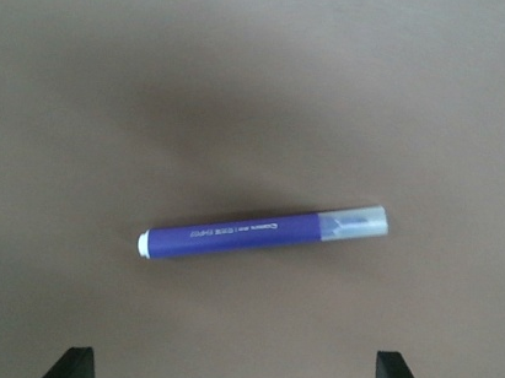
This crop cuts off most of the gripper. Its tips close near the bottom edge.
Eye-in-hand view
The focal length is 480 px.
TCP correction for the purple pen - 0.01 m to the right, 0.03 m up.
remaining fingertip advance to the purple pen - 0.09 m.
